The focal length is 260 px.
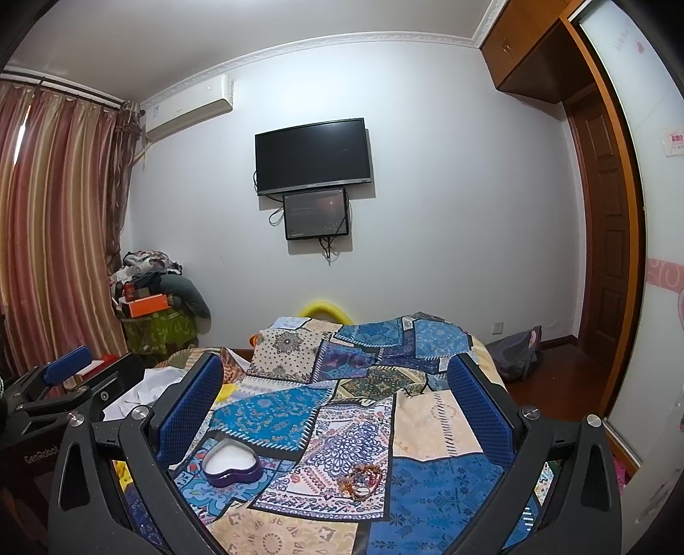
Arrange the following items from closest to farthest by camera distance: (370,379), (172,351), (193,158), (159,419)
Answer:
(159,419), (370,379), (172,351), (193,158)

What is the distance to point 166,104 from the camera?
1478 millimetres

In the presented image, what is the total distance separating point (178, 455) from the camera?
2.56 inches

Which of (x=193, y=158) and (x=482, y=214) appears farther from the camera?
(x=193, y=158)

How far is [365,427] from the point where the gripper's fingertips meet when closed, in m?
0.349

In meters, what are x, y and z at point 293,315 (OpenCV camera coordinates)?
(-0.273, 0.227, 1.783)

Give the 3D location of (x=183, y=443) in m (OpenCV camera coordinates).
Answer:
(-0.053, 0.057, 0.070)

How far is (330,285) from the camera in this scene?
5.626 feet

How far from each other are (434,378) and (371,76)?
187.9cm

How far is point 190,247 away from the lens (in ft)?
5.884

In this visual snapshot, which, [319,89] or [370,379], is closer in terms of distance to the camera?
[370,379]

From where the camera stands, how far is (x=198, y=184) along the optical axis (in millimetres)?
1708

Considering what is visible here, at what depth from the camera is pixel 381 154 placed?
1.527m

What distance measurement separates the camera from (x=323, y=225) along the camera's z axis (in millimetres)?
1575

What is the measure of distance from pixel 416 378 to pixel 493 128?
1781mm

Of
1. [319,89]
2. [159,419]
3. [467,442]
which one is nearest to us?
[159,419]

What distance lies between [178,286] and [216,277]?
30.3cm

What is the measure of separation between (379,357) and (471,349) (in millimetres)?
319

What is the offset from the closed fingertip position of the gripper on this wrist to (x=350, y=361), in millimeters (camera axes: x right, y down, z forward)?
(55, 230, 730)

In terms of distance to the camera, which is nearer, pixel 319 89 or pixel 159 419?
pixel 159 419

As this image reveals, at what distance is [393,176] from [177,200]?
1.623m

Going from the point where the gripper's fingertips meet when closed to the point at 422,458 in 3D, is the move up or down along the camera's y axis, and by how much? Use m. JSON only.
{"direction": "down", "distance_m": 0.239}

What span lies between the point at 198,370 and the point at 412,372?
682 mm

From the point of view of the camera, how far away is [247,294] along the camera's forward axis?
1796 millimetres

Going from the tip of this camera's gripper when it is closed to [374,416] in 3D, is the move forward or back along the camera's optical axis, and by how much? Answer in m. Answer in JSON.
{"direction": "forward", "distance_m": 0.299}

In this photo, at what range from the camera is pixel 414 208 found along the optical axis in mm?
1561

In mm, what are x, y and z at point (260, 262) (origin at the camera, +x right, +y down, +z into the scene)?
(-495, -134, 1745)
